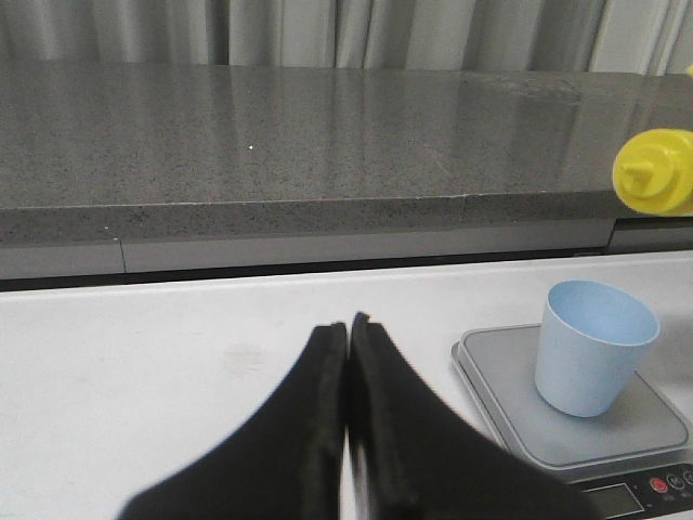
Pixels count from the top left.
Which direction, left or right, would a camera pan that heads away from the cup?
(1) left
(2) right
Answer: (1)
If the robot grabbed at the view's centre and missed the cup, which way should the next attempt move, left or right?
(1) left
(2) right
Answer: (2)
